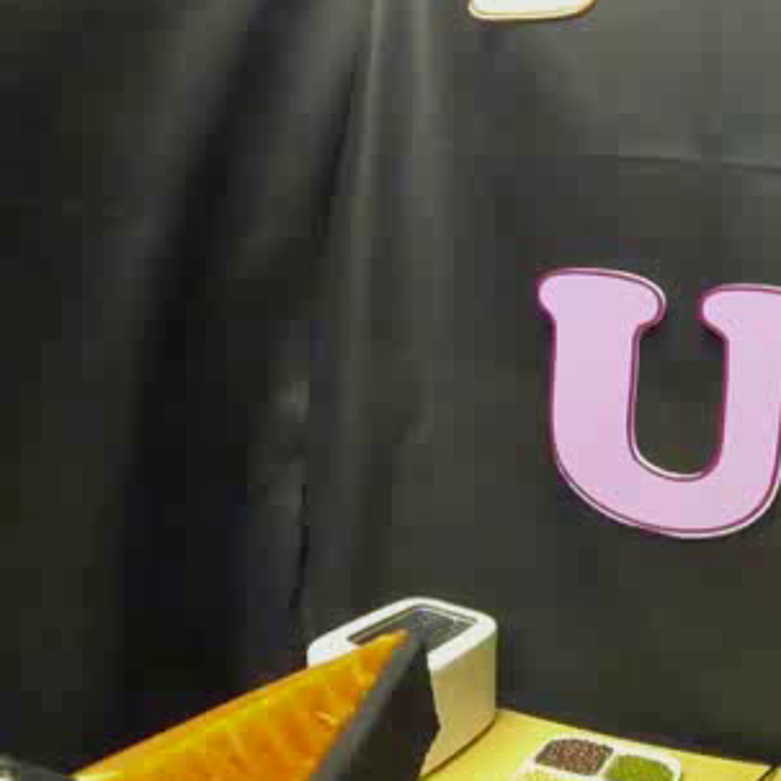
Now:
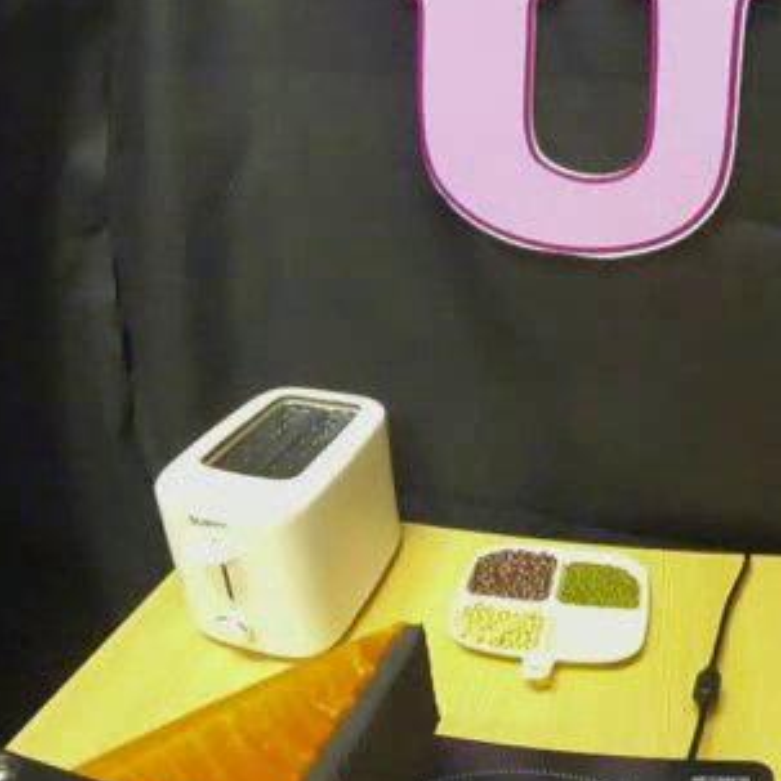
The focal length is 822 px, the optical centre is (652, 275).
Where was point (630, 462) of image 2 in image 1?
[687, 690]
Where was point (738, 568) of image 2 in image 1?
[761, 774]
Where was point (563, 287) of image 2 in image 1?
[651, 551]
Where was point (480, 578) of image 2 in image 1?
[546, 754]
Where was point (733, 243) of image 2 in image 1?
[780, 534]
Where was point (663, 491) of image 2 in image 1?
[718, 712]
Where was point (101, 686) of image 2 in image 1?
hidden
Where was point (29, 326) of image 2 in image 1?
[227, 518]
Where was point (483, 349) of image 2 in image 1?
[582, 590]
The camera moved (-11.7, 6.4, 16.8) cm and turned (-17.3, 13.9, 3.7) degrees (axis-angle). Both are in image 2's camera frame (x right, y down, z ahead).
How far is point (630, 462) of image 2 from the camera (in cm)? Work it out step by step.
Match in image 1: (687, 690)
Lens distortion: too large to triangulate
Depth ≈ 67.3 cm
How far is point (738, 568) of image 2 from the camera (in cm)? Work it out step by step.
Match in image 1: (761, 774)
Lens distortion: too large to triangulate
Depth ≈ 65.9 cm
